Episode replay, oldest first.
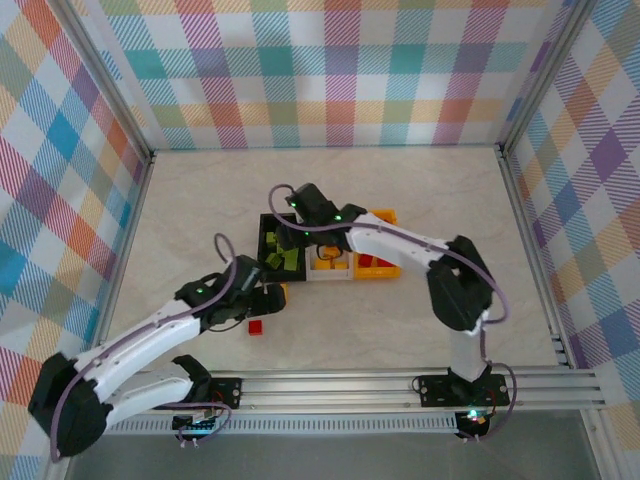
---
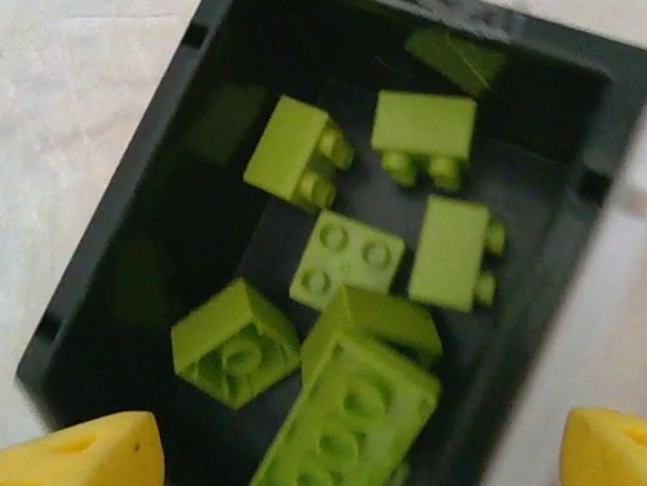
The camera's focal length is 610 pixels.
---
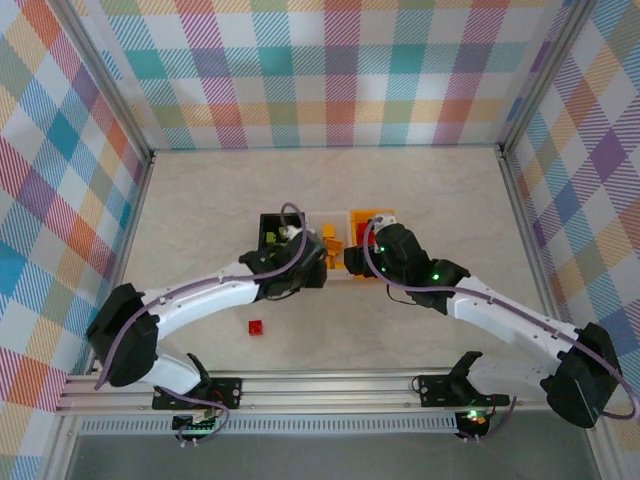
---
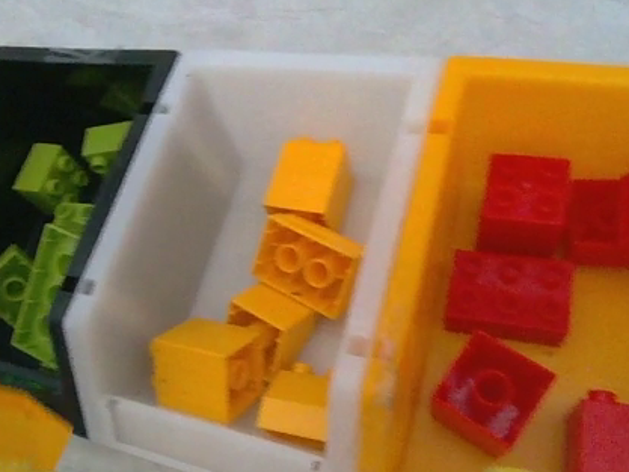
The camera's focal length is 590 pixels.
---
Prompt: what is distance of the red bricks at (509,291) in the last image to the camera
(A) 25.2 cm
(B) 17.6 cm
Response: (A)

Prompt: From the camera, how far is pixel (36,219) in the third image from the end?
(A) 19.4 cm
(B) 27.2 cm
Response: (B)

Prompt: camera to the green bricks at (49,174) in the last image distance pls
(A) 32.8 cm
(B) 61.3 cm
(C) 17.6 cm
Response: (A)

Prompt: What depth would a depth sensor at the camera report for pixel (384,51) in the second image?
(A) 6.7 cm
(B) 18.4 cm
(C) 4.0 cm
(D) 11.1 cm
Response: (B)

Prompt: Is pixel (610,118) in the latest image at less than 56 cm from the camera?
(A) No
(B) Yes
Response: (B)

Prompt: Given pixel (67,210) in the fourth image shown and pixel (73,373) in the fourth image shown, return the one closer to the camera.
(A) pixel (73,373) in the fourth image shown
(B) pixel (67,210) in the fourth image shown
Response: (A)

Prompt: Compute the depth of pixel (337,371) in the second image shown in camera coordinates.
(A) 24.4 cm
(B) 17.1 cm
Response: (B)

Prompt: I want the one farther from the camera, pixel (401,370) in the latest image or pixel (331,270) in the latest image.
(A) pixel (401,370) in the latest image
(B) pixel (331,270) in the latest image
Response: (B)

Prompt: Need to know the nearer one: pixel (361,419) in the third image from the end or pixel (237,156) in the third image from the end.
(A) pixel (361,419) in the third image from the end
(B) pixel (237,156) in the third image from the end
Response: (A)

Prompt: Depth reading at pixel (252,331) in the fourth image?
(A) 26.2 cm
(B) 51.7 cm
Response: (A)

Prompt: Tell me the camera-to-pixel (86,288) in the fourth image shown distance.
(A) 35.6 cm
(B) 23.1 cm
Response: (B)

